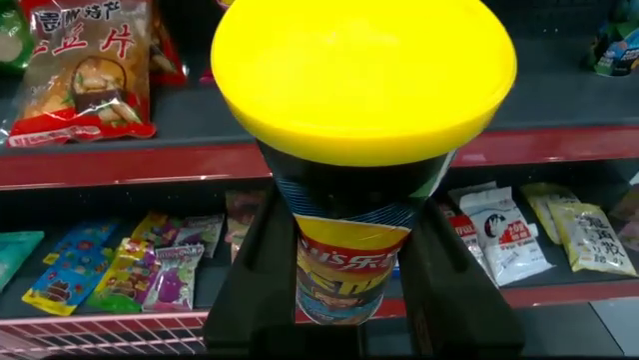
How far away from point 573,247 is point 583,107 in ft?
1.509

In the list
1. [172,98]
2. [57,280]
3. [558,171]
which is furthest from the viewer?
[558,171]

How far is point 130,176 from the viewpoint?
1.274 feet

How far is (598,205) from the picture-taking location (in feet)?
2.717

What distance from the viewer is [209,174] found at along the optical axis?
38.6 cm

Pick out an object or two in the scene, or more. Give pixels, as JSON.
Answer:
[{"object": "yellow lid", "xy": [364, 70]}]

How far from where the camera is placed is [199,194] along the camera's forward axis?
0.831 metres

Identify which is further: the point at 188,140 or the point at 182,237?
the point at 182,237

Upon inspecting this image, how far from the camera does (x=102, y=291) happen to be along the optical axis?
68.9 cm

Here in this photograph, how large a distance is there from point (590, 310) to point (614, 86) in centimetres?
92.7

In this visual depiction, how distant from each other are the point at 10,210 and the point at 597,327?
67.81 inches

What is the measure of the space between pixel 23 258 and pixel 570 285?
1260 mm

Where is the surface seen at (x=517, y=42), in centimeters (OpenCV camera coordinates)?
(36.2, -27.0, 59.2)

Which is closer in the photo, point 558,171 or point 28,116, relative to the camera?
point 28,116

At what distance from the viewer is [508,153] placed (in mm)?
391

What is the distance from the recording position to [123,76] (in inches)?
15.60

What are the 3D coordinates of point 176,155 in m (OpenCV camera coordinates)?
(-0.169, -0.039, 0.379)

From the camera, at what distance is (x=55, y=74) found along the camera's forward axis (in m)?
0.397
